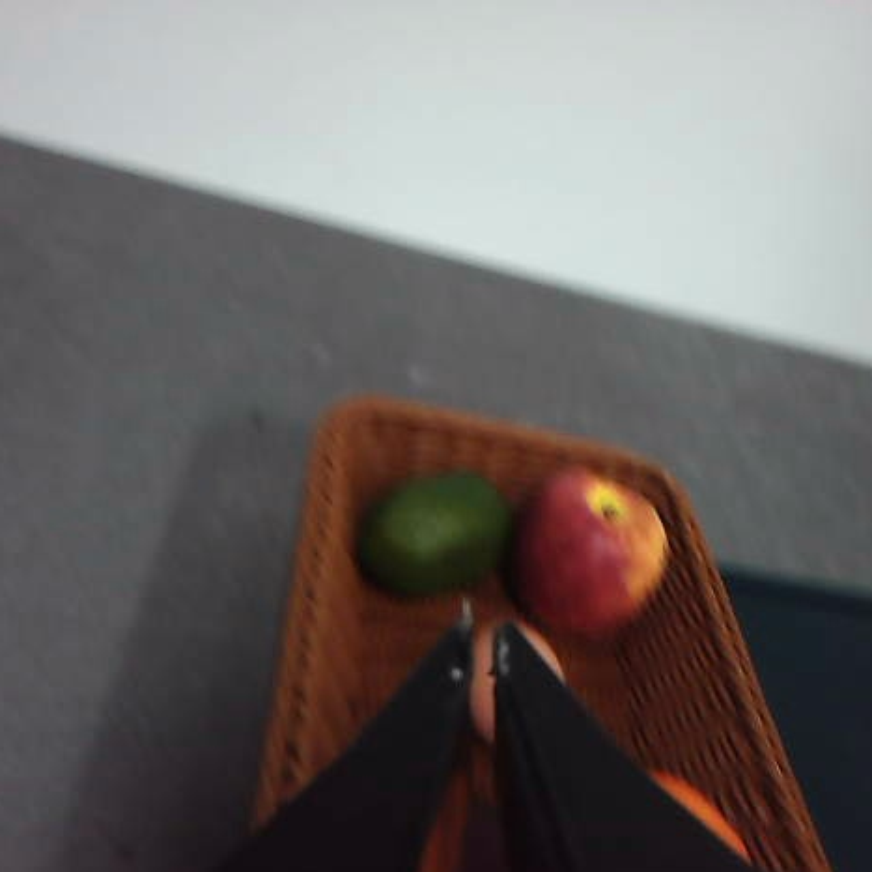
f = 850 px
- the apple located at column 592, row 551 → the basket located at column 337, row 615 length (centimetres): 11.5
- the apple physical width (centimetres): 7.2
